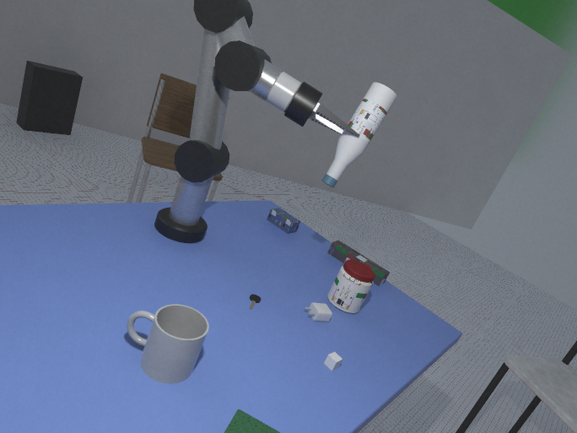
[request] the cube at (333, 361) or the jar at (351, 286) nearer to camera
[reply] the cube
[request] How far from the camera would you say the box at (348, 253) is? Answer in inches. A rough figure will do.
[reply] roughly 49 inches
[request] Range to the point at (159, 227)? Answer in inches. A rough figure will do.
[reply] roughly 40 inches
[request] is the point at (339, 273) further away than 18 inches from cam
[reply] yes
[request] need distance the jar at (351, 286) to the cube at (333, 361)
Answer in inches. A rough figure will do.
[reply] roughly 9 inches
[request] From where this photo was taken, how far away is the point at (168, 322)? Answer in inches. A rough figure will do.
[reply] roughly 26 inches
